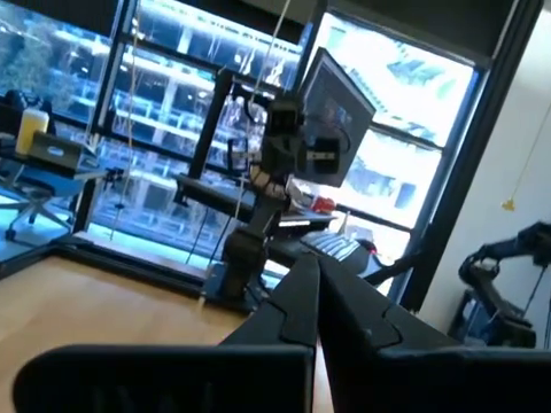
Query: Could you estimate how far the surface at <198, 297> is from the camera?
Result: 75.9 centimetres
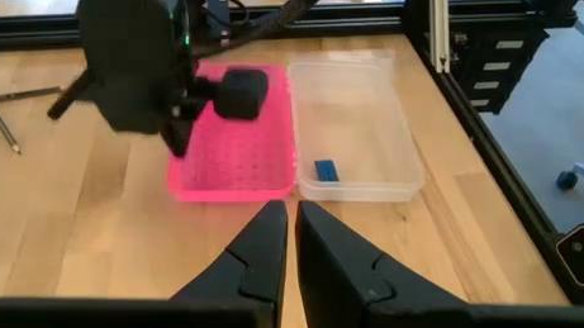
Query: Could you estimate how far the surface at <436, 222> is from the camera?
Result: 44.8 centimetres
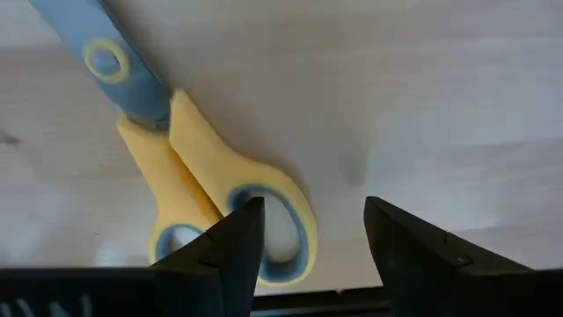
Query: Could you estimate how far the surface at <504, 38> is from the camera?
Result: 8.4 centimetres
